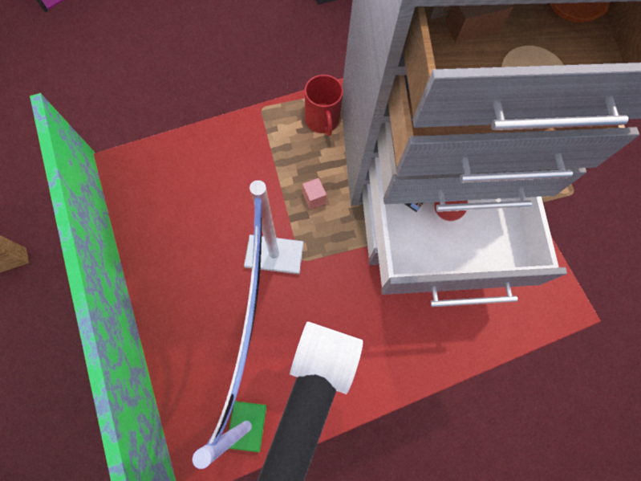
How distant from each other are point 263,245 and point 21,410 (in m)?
1.191

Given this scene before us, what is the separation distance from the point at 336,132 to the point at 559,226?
118.7 centimetres

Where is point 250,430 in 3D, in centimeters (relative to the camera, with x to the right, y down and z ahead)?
(-13.5, 36.6, 82.2)

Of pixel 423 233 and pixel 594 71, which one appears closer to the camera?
pixel 594 71

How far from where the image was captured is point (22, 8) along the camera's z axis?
2016 millimetres

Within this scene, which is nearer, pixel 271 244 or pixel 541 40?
pixel 541 40

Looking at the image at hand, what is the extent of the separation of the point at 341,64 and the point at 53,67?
4.261ft

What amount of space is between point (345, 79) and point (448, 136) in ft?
1.614

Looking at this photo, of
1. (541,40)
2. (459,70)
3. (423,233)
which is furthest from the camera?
(423,233)

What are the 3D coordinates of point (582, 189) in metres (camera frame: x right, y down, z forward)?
(1.111, -0.215, 1.804)

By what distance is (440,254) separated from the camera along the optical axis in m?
0.826

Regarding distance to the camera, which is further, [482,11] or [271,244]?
[271,244]

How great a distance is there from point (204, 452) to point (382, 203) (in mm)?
492

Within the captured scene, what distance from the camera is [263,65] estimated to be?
1.956 meters

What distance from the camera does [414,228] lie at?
84.1 cm

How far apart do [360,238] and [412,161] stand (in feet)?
1.296

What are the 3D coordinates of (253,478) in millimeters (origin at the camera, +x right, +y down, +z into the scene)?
(-225, 794, 1423)

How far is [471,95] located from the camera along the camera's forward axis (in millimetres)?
475

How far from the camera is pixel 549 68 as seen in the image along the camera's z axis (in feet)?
1.482

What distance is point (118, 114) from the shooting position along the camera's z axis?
1850 mm

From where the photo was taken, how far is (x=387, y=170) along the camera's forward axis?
0.706 meters

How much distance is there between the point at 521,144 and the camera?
56.6cm

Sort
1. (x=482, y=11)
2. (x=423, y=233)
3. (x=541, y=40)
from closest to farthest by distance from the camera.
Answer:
(x=482, y=11) < (x=541, y=40) < (x=423, y=233)
